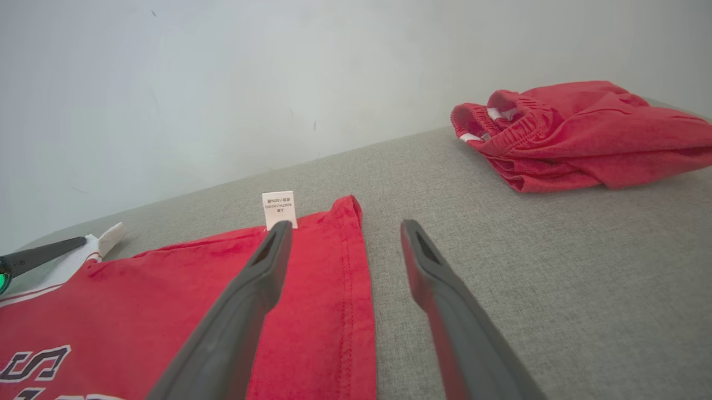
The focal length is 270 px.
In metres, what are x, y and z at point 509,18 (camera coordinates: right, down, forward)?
(0.215, -0.253, 0.371)

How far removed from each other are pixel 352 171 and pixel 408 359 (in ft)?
0.593

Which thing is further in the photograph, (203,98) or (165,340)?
(203,98)

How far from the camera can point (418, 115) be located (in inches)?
18.36

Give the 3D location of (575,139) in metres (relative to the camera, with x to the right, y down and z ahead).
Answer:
(0.140, -0.038, 0.170)

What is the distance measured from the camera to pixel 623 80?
40.1 centimetres

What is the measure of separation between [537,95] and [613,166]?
8.7 cm

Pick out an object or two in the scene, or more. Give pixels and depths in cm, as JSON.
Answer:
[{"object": "red cloth", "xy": [167, 294], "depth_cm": 19.5}]

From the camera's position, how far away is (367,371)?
0.425ft

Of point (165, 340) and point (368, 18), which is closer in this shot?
point (165, 340)

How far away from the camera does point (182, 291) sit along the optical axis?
19.4cm

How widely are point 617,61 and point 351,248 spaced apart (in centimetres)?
50.3

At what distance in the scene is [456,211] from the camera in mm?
198

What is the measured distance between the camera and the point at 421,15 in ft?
1.245

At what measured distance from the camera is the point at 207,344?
6.2 centimetres

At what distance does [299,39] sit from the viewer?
1.345ft

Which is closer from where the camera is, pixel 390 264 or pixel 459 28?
pixel 390 264

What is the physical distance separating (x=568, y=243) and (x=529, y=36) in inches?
14.36
